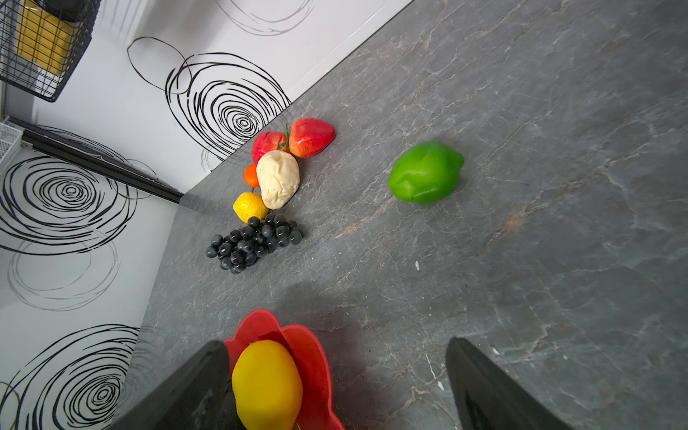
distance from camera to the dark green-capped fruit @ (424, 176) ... 21 centimeters
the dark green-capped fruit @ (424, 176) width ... 6 centimeters
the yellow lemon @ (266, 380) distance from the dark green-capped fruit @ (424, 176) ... 23 centimeters
